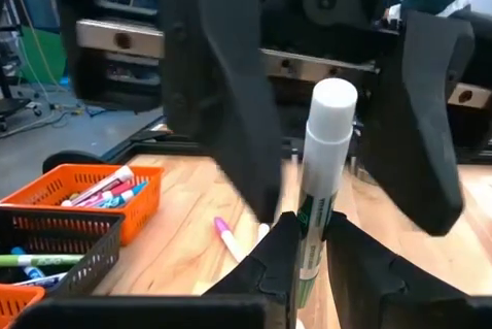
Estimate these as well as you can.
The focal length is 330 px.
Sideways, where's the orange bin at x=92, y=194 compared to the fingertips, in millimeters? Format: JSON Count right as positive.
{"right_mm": -256}
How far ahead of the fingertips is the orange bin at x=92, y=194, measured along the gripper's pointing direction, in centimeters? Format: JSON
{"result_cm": 28.9}
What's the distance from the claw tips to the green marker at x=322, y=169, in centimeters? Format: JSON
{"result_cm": 2.9}
